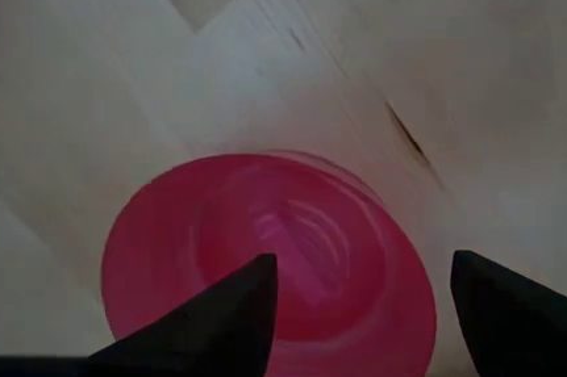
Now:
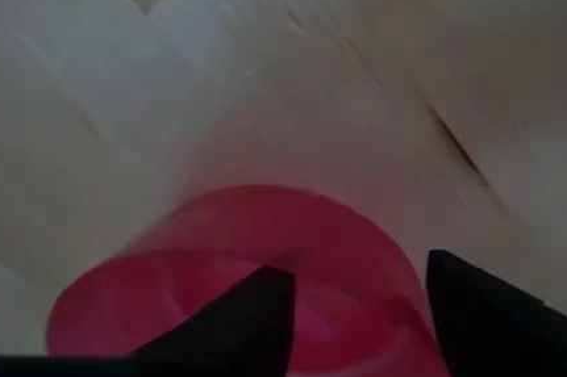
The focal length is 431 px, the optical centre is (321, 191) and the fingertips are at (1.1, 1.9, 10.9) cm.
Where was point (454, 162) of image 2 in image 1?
[404, 144]
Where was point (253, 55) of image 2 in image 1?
[265, 62]
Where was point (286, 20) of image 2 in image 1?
[288, 37]
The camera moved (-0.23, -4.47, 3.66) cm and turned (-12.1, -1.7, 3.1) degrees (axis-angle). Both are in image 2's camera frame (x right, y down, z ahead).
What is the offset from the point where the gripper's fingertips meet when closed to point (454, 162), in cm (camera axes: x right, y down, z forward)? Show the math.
In image 1: (404, 144)
Lens distortion: small
With the camera's turn undone = (404, 144) rotated by (12.1, 1.7, -3.1) degrees = (416, 43)
Shift in y = 43 - 162 = -119 px
Pixels from centre = 43 - 191 = -148 px
Depth = (focal length * move down - pixels from centre * move ahead) / shift = (431 * (-4.47) - (-148) * 3.66) / (-119) = (-1926.57 - (-541.68)) / (-119) = -1384.89 / (-119) = 11.6 cm
Right of the camera = (x - centre x) * depth / focal length = (454 - 321) * 11.6 / 431 = 3.6 cm
Down from the camera = (y - centre y) * depth / focal length = (162 - 191) * 11.6 / 431 = -0.8 cm
Offset = (right, down, depth) - fingertips = (3.6, -0.8, 11.6) - (1.1, 1.9, 10.9) = (2.5, -2.7, 0.7) cm
Is that point where the fingertips would close? no
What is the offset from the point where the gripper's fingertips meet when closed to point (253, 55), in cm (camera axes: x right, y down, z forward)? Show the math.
In image 1: (265, 62)
Lens distortion: small
With the camera's turn undone = (265, 62) rotated by (12.1, 1.7, -3.1) degrees = (263, -41)
Shift in y = -41 - 55 = -96 px
Pixels from centre = -41 - 191 = -232 px
Depth = (focal length * move down - pixels from centre * move ahead) / shift = (431 * (-4.47) - (-232) * 3.66) / (-96) = (-1926.57 - (-849.12)) / (-96) = -1077.45 / (-96) = 11.2 cm
Right of the camera = (x - centre x) * depth / focal length = (253 - 321) * 11.2 / 431 = -1.8 cm
Down from the camera = (y - centre y) * depth / focal length = (55 - 191) * 11.2 / 431 = -3.5 cm
Offset = (right, down, depth) - fingertips = (-1.8, -3.5, 11.2) - (1.1, 1.9, 10.9) = (-2.9, -5.4, 0.3) cm
Is that point where the fingertips would close? no
